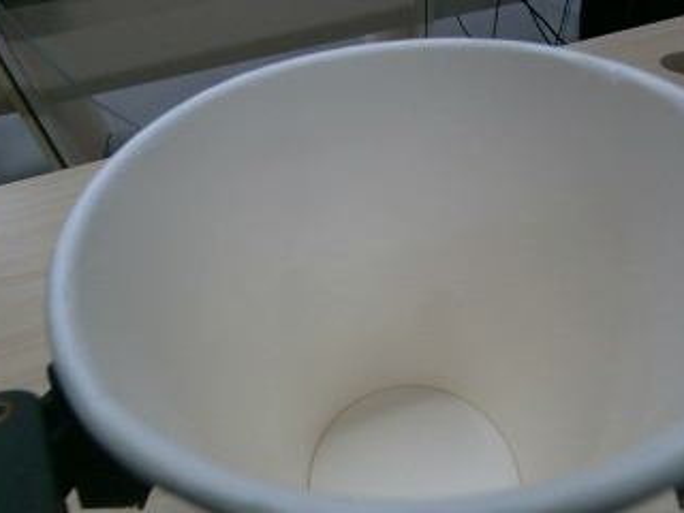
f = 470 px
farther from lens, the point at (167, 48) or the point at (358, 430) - the point at (167, 48)
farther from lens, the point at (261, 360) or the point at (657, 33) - the point at (657, 33)
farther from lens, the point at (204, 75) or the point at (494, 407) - the point at (204, 75)
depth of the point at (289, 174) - 10.8 cm
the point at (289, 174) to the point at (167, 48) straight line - 139.6 cm
